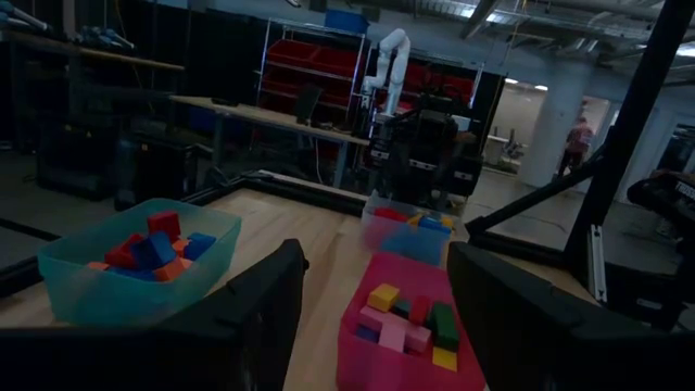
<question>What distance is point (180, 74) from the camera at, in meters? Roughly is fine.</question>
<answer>4.0</answer>
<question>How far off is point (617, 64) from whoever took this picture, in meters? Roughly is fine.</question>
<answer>4.1</answer>
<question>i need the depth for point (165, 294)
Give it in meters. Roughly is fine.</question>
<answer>0.3</answer>
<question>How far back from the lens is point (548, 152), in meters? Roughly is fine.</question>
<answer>4.3</answer>
